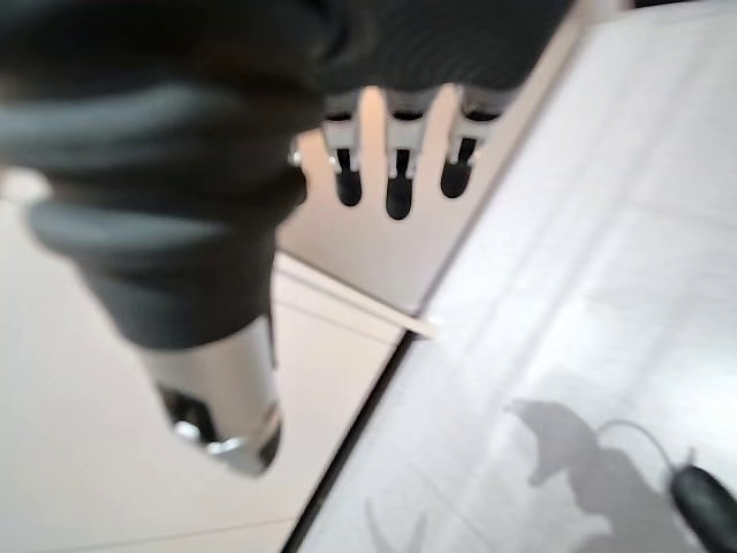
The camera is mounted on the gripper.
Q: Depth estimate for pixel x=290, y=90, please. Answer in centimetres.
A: That's 7.5 centimetres.
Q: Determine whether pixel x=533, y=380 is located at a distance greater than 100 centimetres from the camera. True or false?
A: false
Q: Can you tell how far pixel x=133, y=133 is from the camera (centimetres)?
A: About 8.0 centimetres.
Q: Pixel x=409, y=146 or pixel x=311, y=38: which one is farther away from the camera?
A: Pixel x=409, y=146 is the more distant one.
